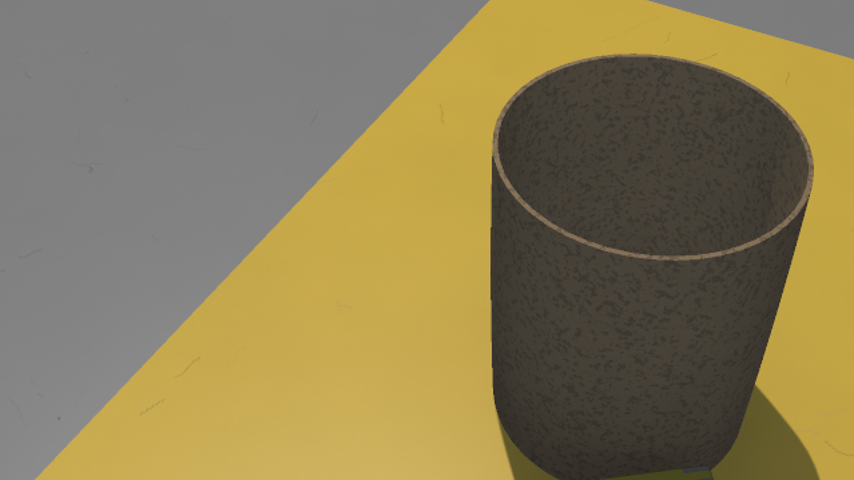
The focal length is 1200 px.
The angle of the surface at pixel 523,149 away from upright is 1°.
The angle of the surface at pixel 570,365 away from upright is 1°.
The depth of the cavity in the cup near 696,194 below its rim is 3.4 inches.
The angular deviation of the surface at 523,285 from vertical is 1°.
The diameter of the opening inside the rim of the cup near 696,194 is 3.0 inches.
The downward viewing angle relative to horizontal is 44°.
